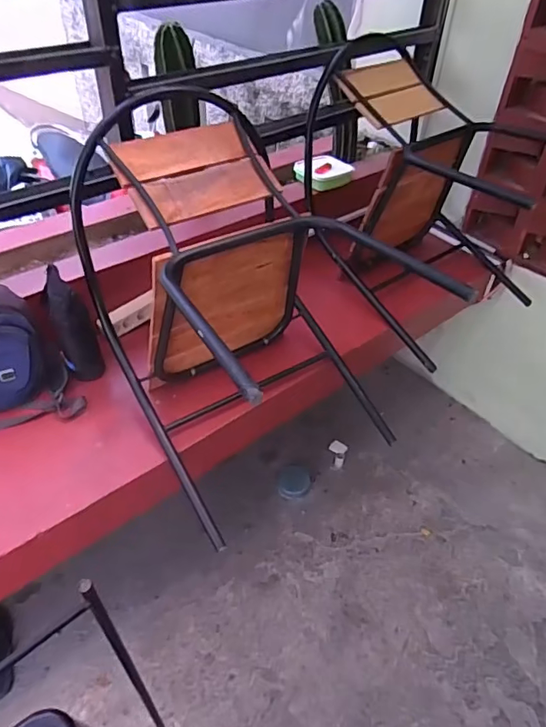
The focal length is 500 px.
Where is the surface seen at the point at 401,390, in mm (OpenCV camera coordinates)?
(570, 121, 2234)

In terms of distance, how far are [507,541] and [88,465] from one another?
1506 mm

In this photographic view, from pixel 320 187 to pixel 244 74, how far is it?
0.450 meters

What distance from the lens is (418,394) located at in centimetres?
223.9

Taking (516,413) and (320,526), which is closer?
(320,526)

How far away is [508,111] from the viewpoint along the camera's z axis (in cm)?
152.5

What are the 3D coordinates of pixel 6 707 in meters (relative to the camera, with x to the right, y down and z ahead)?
(-0.746, 0.963, 1.405)

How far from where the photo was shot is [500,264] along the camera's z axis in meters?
1.675

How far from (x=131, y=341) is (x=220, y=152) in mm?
574

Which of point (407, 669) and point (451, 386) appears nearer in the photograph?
point (407, 669)

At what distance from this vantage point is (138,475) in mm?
1089

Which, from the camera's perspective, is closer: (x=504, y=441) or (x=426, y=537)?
(x=426, y=537)

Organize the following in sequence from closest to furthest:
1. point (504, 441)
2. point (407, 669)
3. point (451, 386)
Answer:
point (407, 669)
point (504, 441)
point (451, 386)

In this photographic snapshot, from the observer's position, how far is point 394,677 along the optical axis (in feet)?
4.935

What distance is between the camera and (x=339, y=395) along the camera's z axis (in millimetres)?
2109

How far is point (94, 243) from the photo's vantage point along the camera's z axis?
1496 mm

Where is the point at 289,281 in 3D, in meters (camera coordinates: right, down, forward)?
(0.040, -0.196, 1.202)

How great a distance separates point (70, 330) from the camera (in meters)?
1.151

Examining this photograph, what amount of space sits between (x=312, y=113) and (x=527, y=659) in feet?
5.736

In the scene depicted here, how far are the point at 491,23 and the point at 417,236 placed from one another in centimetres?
63.8

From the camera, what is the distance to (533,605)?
1627 millimetres

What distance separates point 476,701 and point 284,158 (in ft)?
6.756

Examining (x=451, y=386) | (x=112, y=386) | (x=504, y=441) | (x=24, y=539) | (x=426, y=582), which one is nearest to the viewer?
(x=24, y=539)
